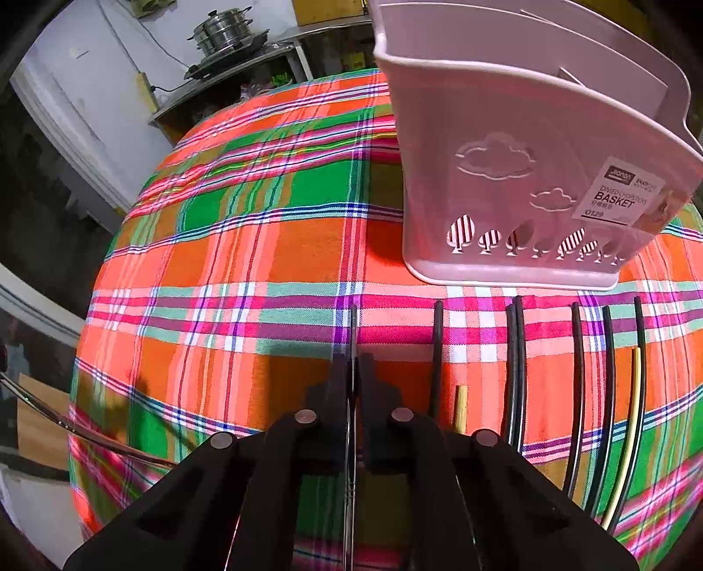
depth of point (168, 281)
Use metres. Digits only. 0.177
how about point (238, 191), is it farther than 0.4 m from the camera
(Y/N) N.
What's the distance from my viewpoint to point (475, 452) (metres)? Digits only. 0.062
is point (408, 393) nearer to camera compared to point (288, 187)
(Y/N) Y.
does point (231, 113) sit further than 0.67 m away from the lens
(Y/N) N.
